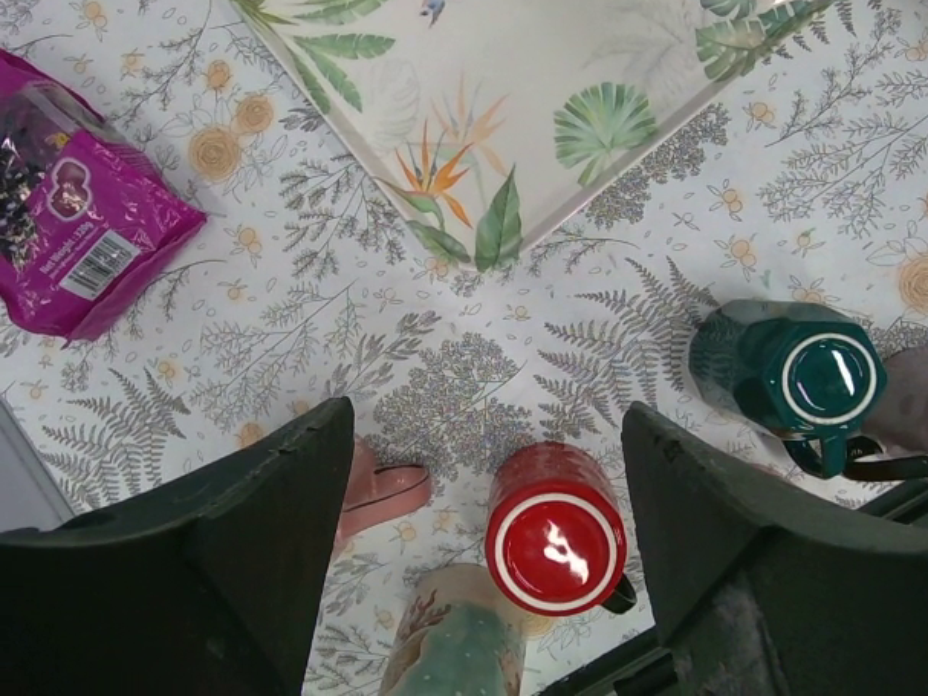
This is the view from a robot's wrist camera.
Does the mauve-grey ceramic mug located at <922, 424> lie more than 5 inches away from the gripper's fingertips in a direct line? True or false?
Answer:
true
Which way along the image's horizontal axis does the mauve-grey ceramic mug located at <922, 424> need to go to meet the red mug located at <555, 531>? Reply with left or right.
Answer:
left
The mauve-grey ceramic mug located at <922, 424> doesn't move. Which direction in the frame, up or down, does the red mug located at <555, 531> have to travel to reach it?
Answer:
up
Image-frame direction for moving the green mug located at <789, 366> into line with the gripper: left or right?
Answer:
left
